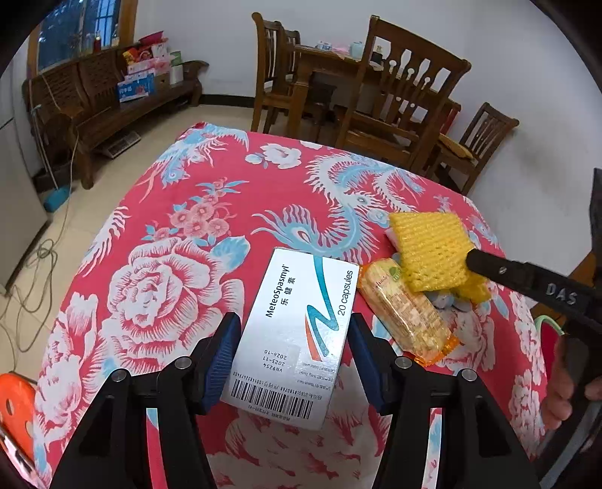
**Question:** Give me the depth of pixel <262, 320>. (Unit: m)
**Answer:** 0.110

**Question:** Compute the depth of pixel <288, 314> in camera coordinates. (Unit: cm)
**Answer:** 11.1

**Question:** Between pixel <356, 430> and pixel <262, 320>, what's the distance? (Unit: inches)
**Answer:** 3.8

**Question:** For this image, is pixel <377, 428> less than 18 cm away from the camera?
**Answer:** Yes.

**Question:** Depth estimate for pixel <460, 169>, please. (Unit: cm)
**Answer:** 116.6

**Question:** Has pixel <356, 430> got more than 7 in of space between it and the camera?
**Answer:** No.

